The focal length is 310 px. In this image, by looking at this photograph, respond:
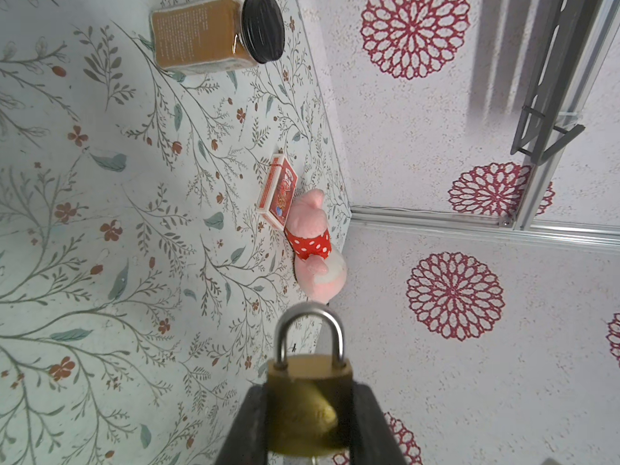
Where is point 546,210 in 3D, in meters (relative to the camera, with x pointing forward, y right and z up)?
(0.707, 0.530, 0.049)

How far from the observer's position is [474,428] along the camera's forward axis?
1.973ft

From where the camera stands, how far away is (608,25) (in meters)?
0.404

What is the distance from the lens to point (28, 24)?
0.607 ft

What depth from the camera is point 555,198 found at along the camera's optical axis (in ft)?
2.215

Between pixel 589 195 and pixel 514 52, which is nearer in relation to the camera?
pixel 514 52

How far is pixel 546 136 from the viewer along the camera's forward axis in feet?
1.462

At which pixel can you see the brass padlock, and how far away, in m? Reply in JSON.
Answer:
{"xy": [308, 402], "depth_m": 0.083}

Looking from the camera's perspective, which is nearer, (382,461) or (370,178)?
(382,461)

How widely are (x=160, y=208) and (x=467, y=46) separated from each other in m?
0.524

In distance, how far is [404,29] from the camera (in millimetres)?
516

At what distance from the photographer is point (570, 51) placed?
0.358 m

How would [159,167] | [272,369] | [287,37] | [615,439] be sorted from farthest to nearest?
[615,439] → [287,37] → [159,167] → [272,369]

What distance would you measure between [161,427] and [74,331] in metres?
0.144

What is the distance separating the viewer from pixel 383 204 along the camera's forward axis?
2.894 feet

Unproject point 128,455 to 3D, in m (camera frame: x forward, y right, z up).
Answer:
(0.284, -0.161, -0.185)

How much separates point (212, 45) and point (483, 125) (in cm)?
55.4

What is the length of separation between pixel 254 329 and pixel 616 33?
0.638 metres
